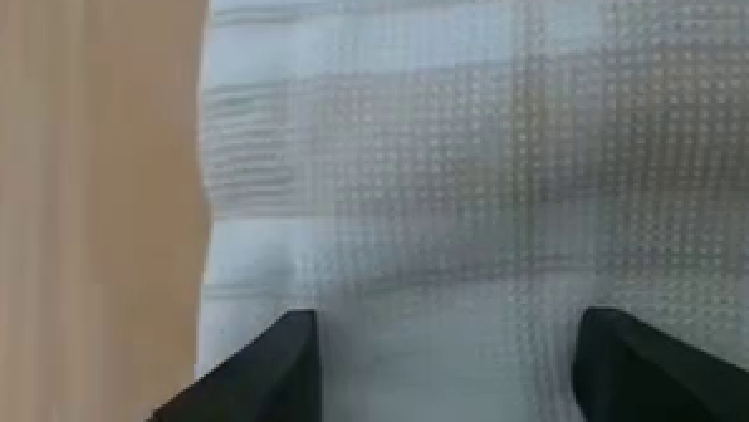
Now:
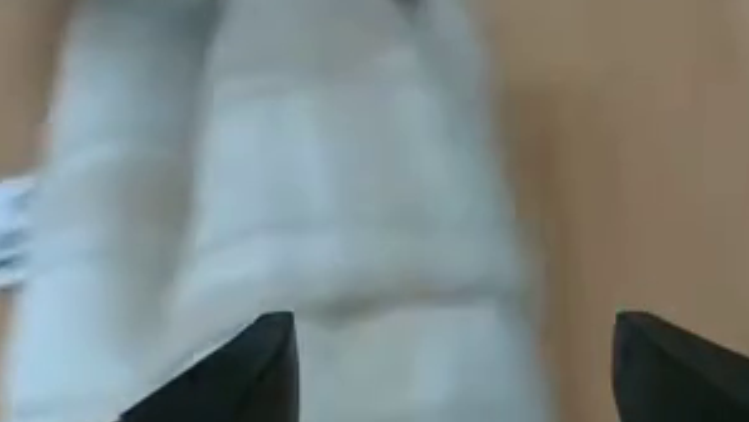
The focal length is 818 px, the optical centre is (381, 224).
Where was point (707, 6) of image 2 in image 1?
out of view
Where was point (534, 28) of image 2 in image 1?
out of view
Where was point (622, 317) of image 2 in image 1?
on the gripper
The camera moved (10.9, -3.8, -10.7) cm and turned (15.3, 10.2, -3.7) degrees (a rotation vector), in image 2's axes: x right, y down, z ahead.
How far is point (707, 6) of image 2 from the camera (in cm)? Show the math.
Same point in image 1: out of view, so can't triangulate
Estimated depth: about 26.7 cm
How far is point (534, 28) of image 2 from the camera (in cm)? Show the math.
Same point in image 1: out of view, so can't triangulate
Estimated depth: about 26.7 cm
